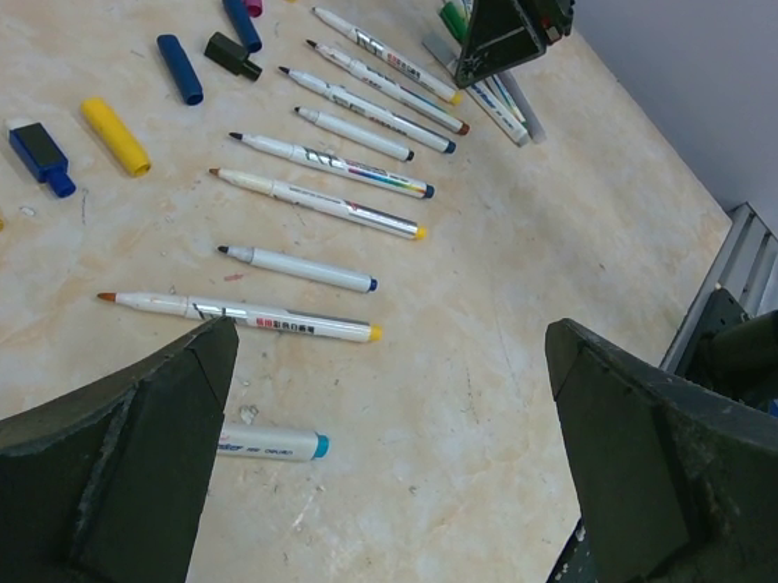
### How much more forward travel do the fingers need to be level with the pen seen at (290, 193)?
142 mm

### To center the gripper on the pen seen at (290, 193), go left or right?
left

